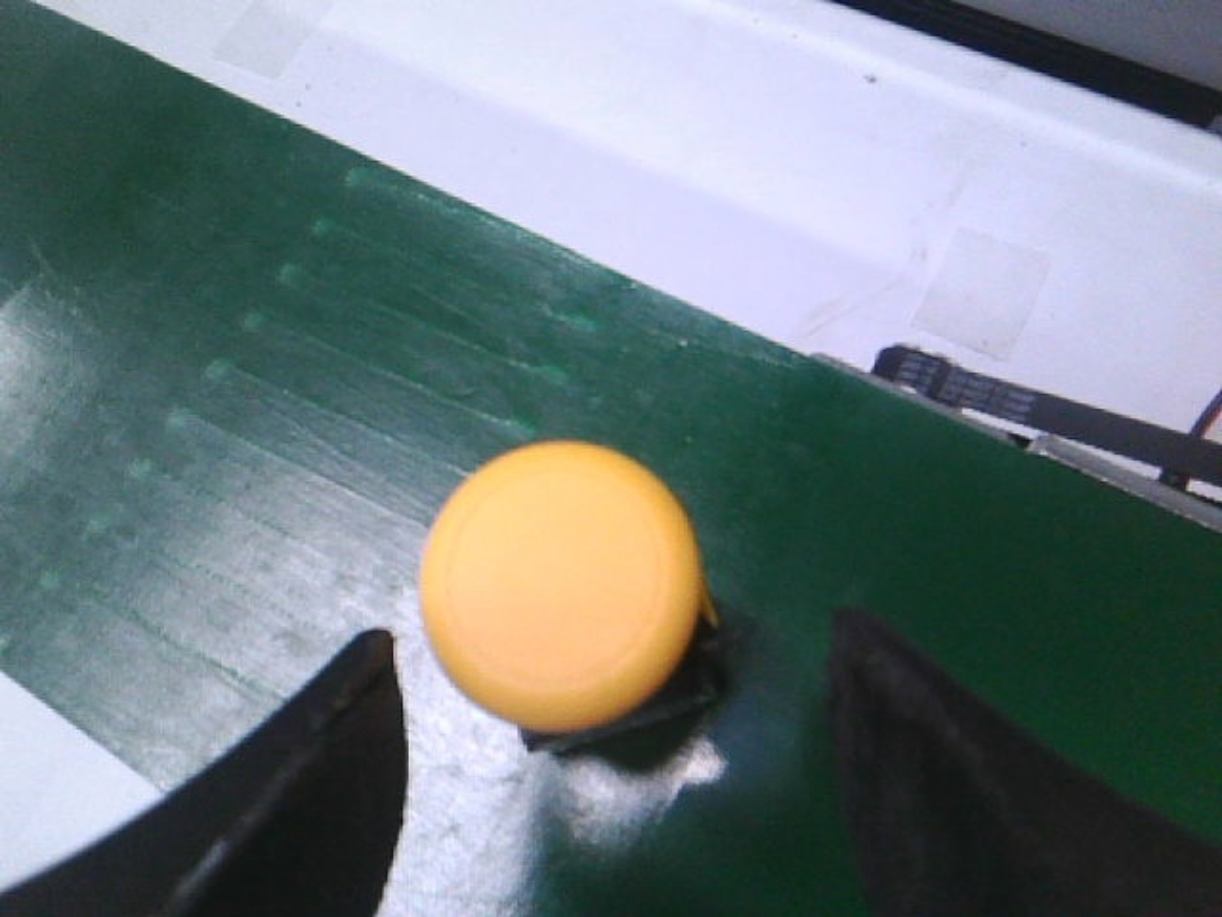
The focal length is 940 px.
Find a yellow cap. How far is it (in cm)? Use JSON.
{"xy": [562, 581], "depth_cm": 12.1}
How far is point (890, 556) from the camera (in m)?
0.19
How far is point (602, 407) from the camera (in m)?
0.21
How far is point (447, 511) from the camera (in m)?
0.13
